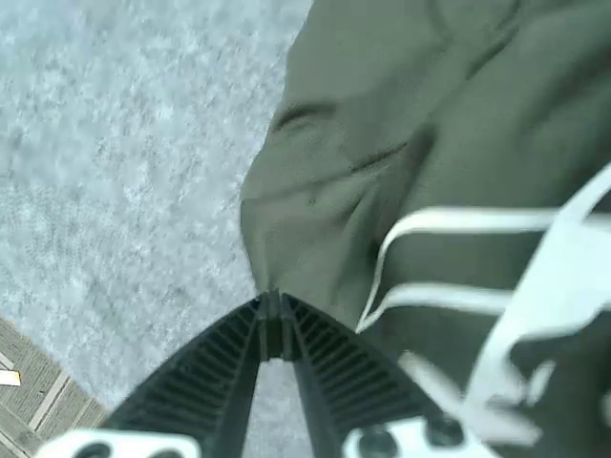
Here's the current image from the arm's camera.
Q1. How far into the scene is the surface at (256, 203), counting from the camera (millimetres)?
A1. Around 178 mm

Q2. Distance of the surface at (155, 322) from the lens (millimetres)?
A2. Around 210 mm

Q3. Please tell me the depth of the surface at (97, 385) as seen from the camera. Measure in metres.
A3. Around 0.222 m

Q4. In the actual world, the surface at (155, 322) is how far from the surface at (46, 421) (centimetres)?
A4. Around 113.8 cm

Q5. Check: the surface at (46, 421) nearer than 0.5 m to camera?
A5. Nope

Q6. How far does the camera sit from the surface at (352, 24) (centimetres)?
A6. Around 16.1 cm

